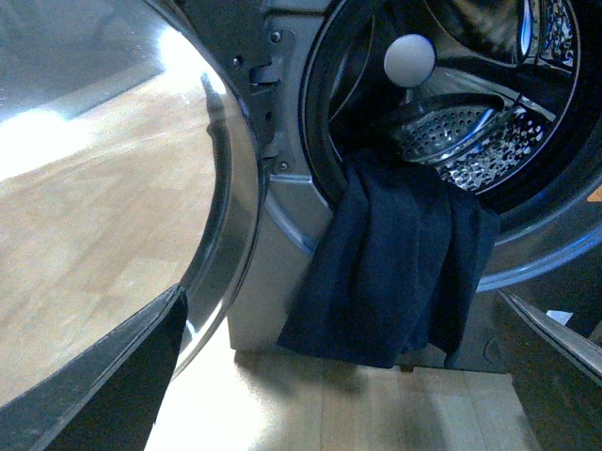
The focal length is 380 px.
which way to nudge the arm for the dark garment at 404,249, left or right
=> Right
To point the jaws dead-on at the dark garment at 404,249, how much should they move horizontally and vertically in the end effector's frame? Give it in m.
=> Right by 0.120 metres, then down by 0.187 metres
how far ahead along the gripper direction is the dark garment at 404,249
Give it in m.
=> Approx. 0.314 metres
